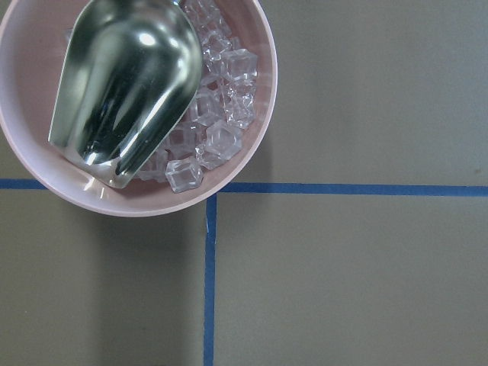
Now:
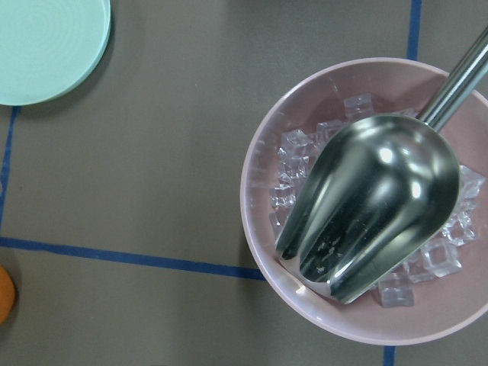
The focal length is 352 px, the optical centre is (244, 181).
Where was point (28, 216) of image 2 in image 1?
out of view
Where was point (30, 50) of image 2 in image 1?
out of view
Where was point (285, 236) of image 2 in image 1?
[61, 130]
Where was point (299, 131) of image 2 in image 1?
hidden
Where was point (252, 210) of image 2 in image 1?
[16, 104]
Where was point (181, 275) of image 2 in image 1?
[1, 194]
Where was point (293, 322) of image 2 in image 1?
[117, 227]
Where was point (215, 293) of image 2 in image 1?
[37, 207]
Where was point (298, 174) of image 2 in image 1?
hidden
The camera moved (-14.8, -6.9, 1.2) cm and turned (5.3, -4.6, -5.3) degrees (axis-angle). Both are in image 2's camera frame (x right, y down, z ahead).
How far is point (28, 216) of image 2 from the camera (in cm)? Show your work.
In image 1: out of view, so can't triangulate
Estimated depth: about 36.4 cm
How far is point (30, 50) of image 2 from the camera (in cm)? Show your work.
In image 1: out of view, so can't triangulate
Estimated depth: about 37.7 cm
